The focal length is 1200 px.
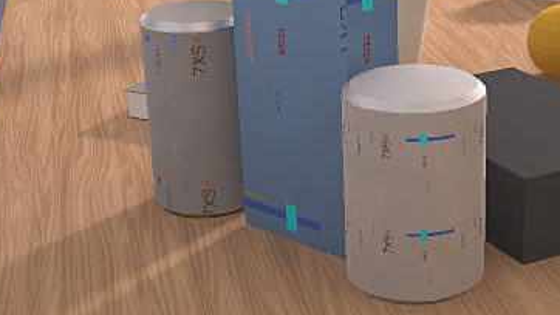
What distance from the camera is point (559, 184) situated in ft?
2.116

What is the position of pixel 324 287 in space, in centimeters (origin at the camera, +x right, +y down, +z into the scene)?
(2.4, 6.9, 64.1)

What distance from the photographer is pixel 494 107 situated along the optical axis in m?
0.748

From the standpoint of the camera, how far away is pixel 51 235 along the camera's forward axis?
0.724 m

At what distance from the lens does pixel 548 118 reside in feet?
2.375

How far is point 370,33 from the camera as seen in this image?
634 mm

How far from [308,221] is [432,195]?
11.1 cm

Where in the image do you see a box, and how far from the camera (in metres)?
[303, 68], 0.651 metres

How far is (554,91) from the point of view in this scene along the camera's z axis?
2.532 ft

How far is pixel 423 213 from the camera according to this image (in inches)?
23.40

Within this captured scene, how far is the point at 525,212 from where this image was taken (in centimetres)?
64.1

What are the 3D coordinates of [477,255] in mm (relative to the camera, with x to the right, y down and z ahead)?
(102, 51, 620)
